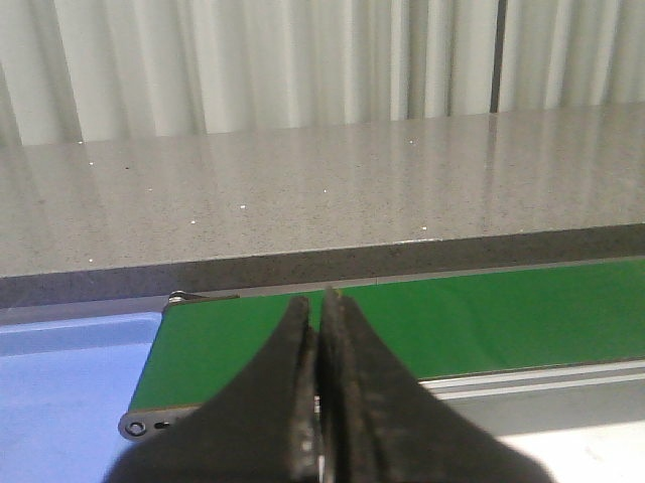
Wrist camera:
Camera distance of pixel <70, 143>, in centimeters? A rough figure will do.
I'd say 113 cm.
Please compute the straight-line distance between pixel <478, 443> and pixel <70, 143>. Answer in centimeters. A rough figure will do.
Roughly 124 cm.
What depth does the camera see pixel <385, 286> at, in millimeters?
Maybe 525 mm.
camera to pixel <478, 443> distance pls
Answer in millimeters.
The depth is 63 mm.
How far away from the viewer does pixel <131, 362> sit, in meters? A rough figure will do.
The camera is 0.55 m from pixel <131, 362>.
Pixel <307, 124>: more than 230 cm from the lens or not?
no
